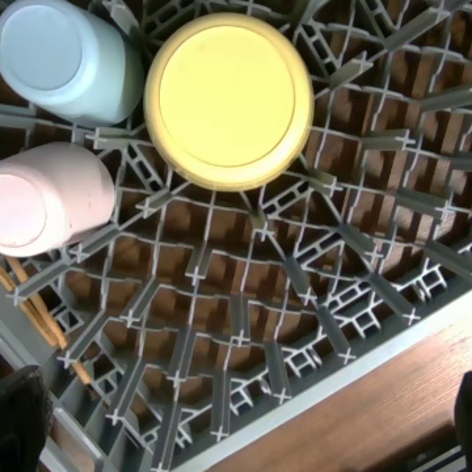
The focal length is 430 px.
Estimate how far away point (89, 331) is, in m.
0.324
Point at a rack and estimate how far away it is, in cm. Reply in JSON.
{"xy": [361, 302], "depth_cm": 36.9}
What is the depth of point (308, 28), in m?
0.323
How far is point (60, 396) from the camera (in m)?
0.336
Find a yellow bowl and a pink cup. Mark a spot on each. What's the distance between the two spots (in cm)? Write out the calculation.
Yellow bowl: pixel (227, 97), depth ≈ 25.4 cm
Pink cup: pixel (38, 197), depth ≈ 24.6 cm
Offset in the image plane ≈ 12.5 cm
Depth offset = 25.4 - 24.6 = 0.8 cm
Distance = sqrt(offset in the image plane^2 + depth offset^2) = sqrt(12.5^2 + 0.8^2) = 12.5 cm
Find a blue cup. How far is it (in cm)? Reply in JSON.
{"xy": [66, 59], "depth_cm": 23.2}
